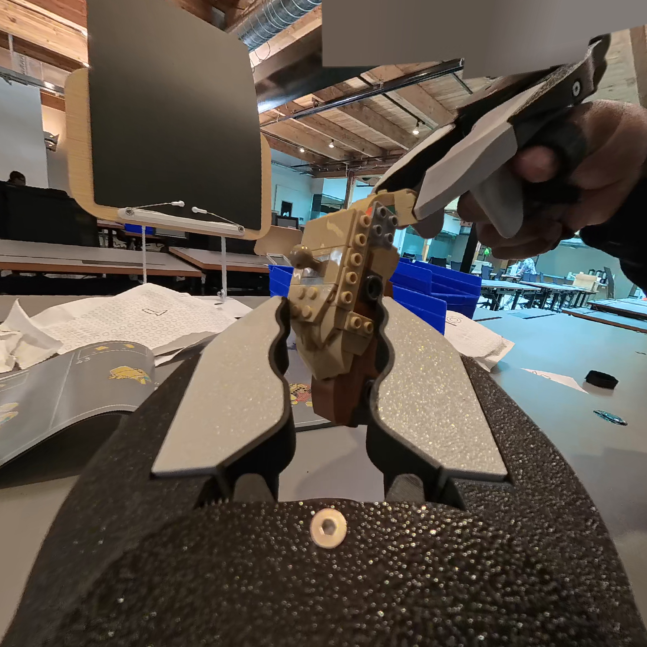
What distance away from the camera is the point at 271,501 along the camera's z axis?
0.06 metres

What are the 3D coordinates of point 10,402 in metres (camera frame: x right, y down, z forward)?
(-0.239, 0.061, 0.237)

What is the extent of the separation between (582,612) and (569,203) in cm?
23.7

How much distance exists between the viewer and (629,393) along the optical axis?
71.9cm

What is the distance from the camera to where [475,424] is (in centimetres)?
7.0

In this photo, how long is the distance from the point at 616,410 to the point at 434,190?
0.50 metres

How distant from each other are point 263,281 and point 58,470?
1962 millimetres

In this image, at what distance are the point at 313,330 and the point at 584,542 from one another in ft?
0.32

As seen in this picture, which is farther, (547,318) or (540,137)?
(547,318)

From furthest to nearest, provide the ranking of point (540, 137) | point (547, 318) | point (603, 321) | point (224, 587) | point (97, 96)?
point (603, 321) > point (547, 318) > point (97, 96) > point (540, 137) > point (224, 587)

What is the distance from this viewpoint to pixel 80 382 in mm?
232

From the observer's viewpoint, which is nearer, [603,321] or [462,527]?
[462,527]

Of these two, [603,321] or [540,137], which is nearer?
[540,137]

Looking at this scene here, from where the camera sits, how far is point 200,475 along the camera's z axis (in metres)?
0.06

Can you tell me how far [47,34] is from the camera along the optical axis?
176.87 inches

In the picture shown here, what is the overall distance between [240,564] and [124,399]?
0.693 ft

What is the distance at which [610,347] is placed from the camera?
1.25m

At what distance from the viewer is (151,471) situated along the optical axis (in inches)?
2.44

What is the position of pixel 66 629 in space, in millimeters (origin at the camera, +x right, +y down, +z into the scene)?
(-33, 40, 40)

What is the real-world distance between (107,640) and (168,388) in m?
0.05

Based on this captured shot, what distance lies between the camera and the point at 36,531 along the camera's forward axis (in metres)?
0.16

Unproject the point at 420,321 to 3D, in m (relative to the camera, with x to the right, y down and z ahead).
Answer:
(0.035, -0.001, 0.107)

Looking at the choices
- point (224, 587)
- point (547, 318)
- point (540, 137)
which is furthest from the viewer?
point (547, 318)
